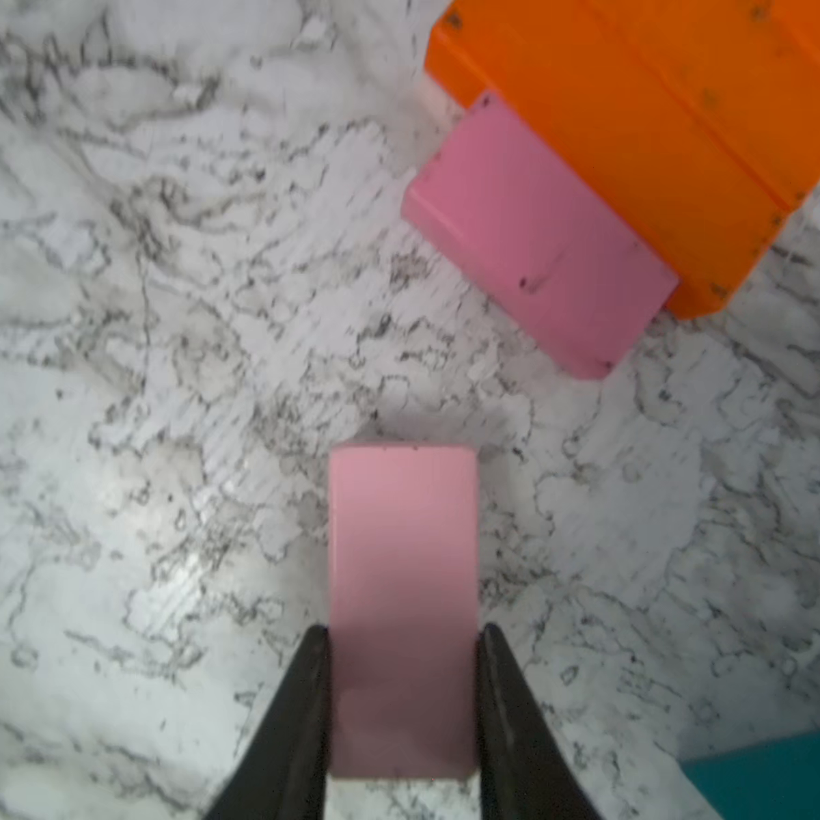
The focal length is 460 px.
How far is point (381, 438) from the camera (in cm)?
11.5
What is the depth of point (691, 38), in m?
0.106
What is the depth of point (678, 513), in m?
0.123
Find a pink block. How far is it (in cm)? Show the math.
Position in the image: (403, 490)
Edge pixels: (330, 611), (477, 611)
Size in pixels = 477 − 330 = 147 px
True size ≈ 2.8 cm
Depth = focal length × true size / size in pixels = 460 × 2.8 / 147 = 8.8 cm
